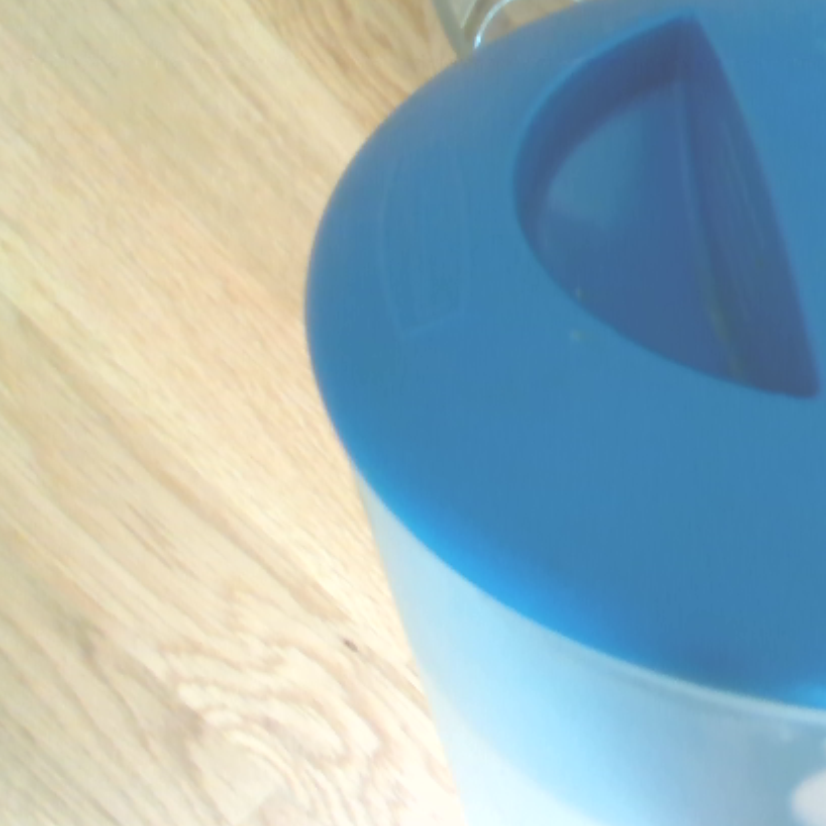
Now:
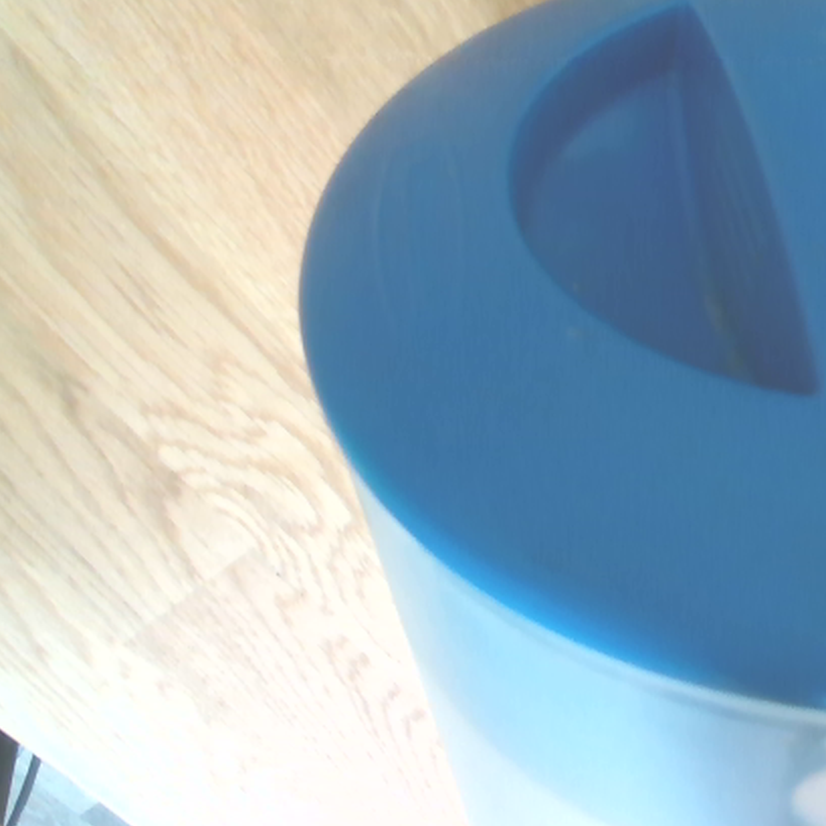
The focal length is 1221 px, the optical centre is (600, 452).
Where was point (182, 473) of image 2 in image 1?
[203, 712]
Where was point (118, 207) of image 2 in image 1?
[124, 449]
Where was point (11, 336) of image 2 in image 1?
[28, 586]
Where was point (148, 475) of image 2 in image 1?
[168, 717]
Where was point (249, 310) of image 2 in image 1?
[256, 536]
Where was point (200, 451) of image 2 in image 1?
[219, 686]
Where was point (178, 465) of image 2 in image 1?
[198, 703]
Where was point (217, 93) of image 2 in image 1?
[210, 333]
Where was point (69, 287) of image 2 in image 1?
[82, 532]
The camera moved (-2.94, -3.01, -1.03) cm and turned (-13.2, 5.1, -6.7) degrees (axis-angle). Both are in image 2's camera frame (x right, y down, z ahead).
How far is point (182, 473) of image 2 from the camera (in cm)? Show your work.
In image 1: (203, 712)
Lens distortion: small
Corrected for the turn = (203, 712) rotated by (13.2, -5.1, 6.7) degrees = (75, 376)
Shift in x = 75 - 182 = -107 px
Pixels from centre = 75 - 600 = -525 px
Depth = (focal length * move right - pixels from centre * move ahead) / shift = (1221 * (-2.94) - (-525) * (-1.03)) / (-107) = (-3589.74 - 540.75) / (-107) = -4130.49 / (-107) = 38.6 cm
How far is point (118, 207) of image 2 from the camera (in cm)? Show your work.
In image 1: (124, 449)
Lens distortion: small
Corrected for the turn = (124, 449) rotated by (13.2, -5.1, 6.7) degrees = (-4, 89)
Shift in x = -4 - 118 = -122 px
Pixels from centre = -4 - 600 = -604 px
Depth = (focal length * move right - pixels from centre * move ahead) / shift = (1221 * (-2.94) - (-604) * (-1.03)) / (-122) = (-3589.74 - 622.12) / (-122) = -4211.86 / (-122) = 34.5 cm
